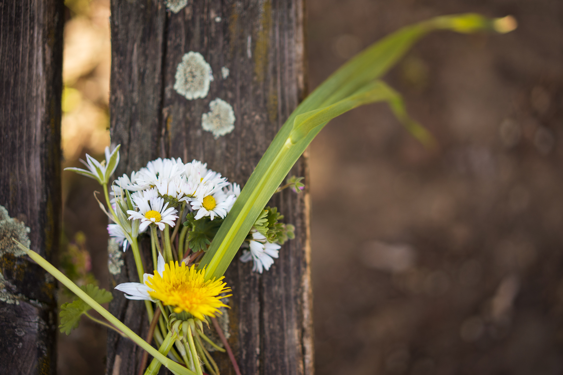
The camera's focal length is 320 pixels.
The longest visible dimension of the bouquet of wildflowers at (227, 209) is 8.4 inches.
The length of the white petal cluster at (172, 192) is about 2.0 inches.
From the lens, the green leaf blade at (319, 119) is about 5.3 inches away.
